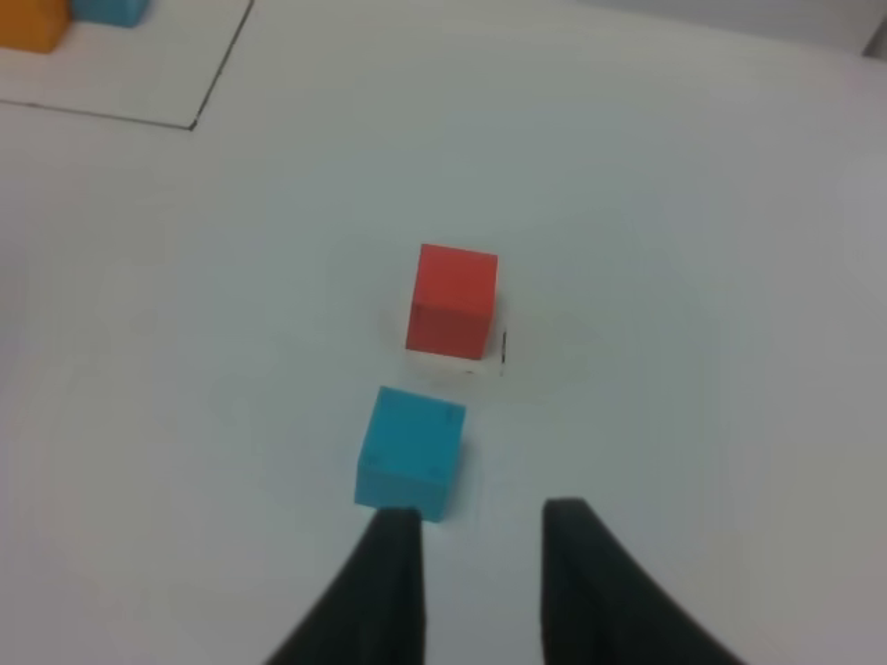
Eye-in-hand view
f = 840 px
Tell me the gap between the fingertips and the red block at pixel x=453, y=297. Give it in cm. Answer in a sentence.
Answer:
Distance from the claw tips to the red block at pixel x=453, y=297 is estimated at 29.2 centimeters.
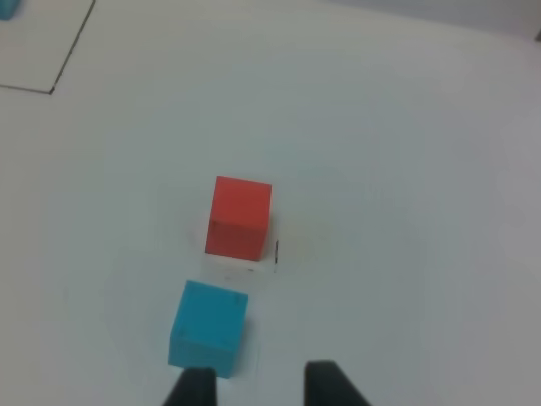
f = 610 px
Tell me the gap between the fingertips and the red block at pixel x=239, y=215. Give it in cm. Answer in a sentence.
Answer:
Distance from the claw tips to the red block at pixel x=239, y=215 is estimated at 29.2 centimeters.
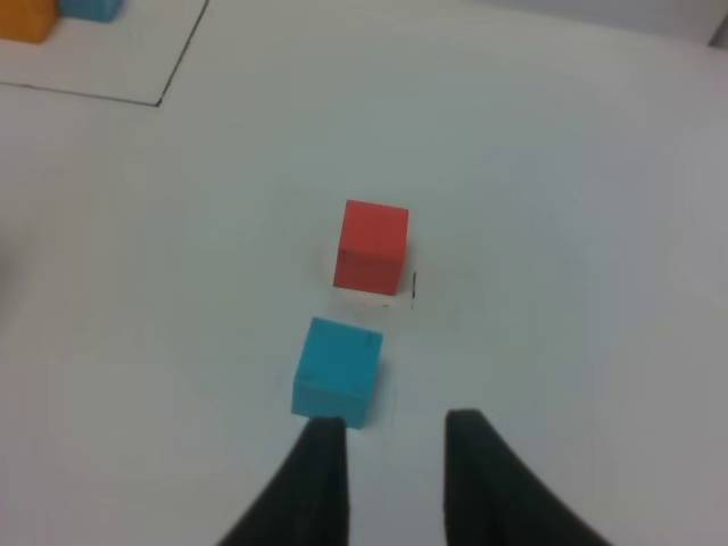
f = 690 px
Tell me the gap between the fingertips and the red block at pixel x=372, y=245. Give it in cm. Answer in a sentence.
Answer:
Distance from the claw tips to the red block at pixel x=372, y=245 is estimated at 29.1 centimeters.
